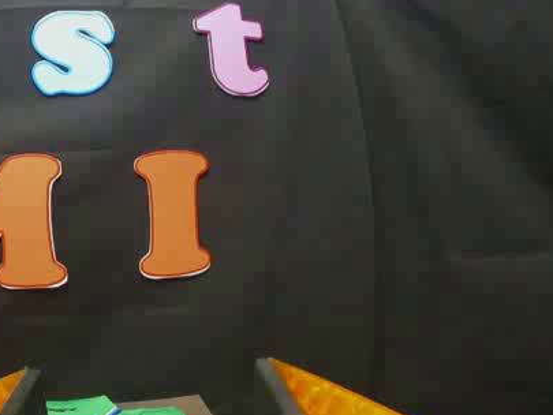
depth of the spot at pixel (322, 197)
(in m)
About 1.263 m.
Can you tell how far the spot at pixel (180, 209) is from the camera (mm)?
About 1063 mm.
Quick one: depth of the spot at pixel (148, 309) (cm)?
About 100.1 cm.
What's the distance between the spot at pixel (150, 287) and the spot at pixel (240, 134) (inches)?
About 20.1 in.
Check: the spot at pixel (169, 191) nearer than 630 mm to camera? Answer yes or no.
No.
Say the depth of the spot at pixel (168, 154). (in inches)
About 42.0 in.
